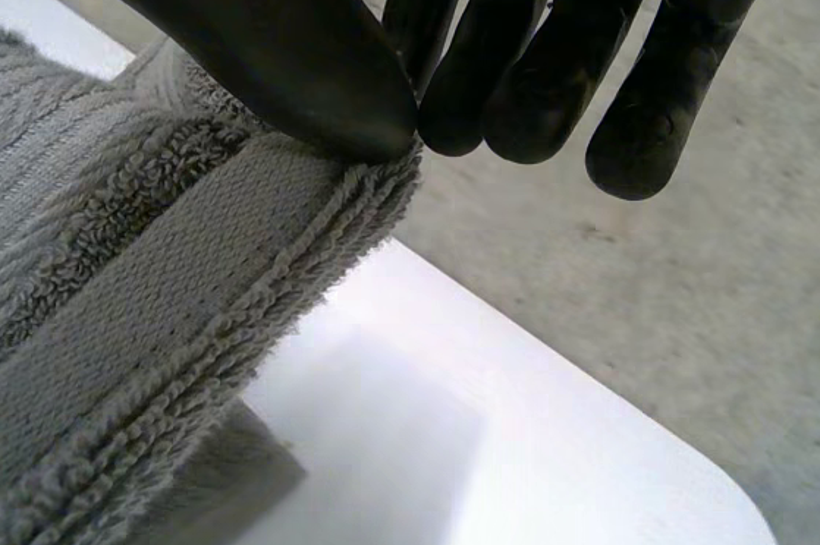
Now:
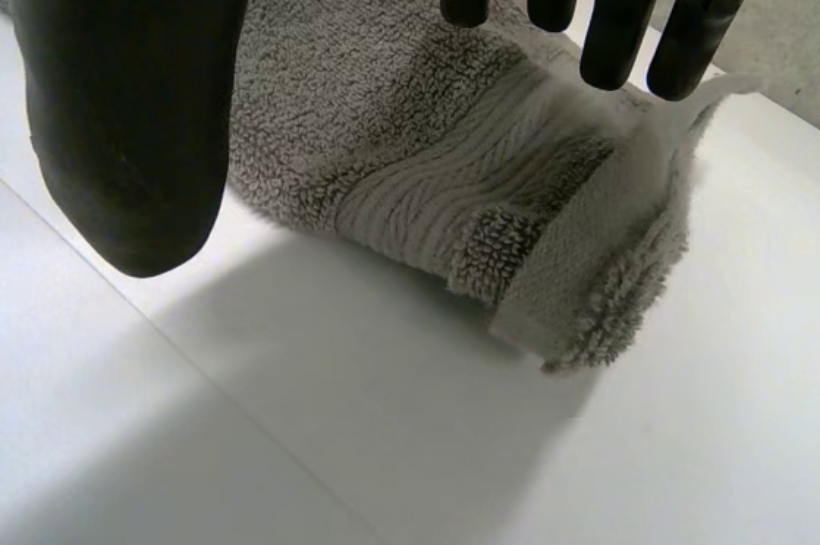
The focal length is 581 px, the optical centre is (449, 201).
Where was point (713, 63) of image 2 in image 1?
[440, 269]
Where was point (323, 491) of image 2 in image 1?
out of view
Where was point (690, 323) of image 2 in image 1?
out of view
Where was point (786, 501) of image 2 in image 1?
out of view
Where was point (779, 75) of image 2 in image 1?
[501, 284]
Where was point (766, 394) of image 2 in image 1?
out of view
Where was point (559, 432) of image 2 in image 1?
out of view
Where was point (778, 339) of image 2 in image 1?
out of view
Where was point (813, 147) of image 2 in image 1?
[530, 365]
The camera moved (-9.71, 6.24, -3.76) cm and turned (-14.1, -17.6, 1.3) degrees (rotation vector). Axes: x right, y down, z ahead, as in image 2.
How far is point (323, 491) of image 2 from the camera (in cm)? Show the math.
In image 1: out of view, so can't triangulate
Depth by eye ≈ 17.2 cm
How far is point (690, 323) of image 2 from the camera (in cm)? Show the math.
In image 1: out of view, so can't triangulate
Depth by eye ≈ 28.8 cm
